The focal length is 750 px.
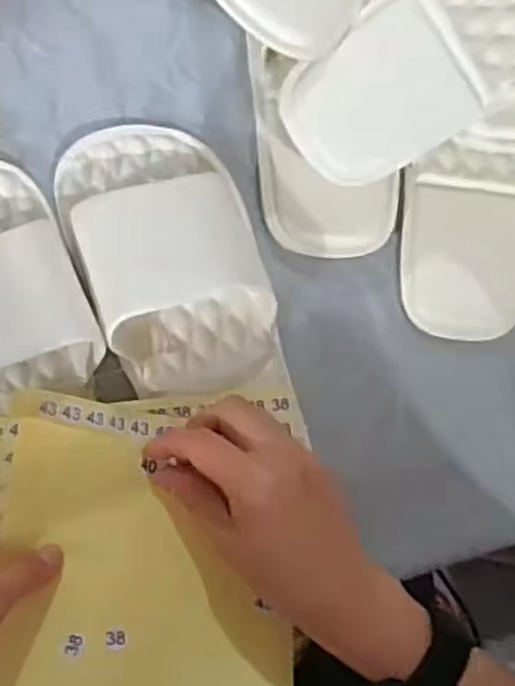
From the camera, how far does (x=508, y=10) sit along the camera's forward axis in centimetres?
44.1

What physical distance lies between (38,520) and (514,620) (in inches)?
35.90

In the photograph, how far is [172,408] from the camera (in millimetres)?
404

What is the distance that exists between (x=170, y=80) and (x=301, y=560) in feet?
0.954

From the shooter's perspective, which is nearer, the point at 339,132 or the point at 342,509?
the point at 342,509

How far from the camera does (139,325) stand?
16.07 inches

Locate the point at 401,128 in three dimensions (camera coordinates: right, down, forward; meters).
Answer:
(0.075, -0.112, 0.435)

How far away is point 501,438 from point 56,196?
30.0cm

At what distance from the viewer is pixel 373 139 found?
0.435 meters

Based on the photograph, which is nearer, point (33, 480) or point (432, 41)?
point (33, 480)

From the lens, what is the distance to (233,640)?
0.378 meters

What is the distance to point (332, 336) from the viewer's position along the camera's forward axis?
1.494 ft

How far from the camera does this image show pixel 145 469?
0.394 meters

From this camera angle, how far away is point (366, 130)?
43.5cm

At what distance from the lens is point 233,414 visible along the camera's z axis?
37.4cm

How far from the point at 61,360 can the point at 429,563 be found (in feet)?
0.802

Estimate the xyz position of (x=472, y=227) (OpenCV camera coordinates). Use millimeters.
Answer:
(126, -66, 483)

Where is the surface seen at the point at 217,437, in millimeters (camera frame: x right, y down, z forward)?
(-21, 47, 366)

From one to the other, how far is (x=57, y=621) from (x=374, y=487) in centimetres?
20.1

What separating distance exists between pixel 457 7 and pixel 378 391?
0.675 feet

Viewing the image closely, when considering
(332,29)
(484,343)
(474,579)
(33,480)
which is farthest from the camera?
(474,579)

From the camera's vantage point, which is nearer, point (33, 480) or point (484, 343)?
point (33, 480)

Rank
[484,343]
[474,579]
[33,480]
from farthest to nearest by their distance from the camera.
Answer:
[474,579] > [484,343] > [33,480]
